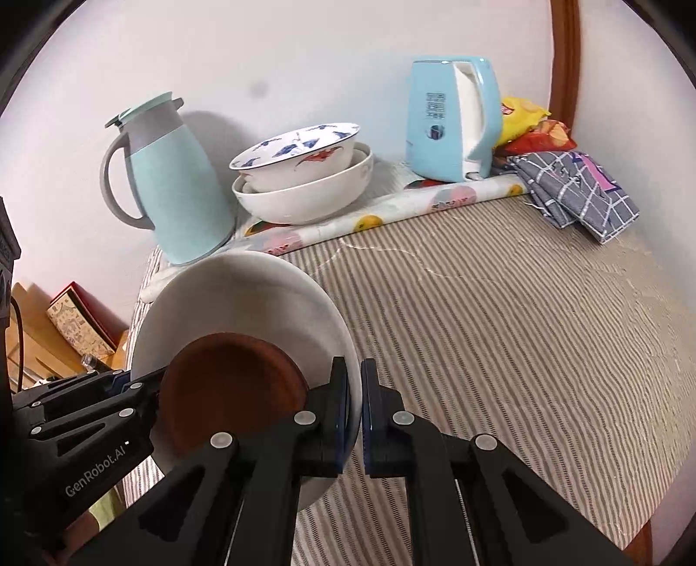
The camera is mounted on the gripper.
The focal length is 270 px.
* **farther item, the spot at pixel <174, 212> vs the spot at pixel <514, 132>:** spot at pixel <514, 132>
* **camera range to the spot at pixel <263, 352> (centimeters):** 11.2
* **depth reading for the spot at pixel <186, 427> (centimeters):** 9.4
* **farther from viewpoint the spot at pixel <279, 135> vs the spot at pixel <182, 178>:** spot at pixel <279, 135>
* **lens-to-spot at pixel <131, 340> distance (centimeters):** 26.9
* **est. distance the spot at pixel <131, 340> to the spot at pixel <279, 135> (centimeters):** 38.2
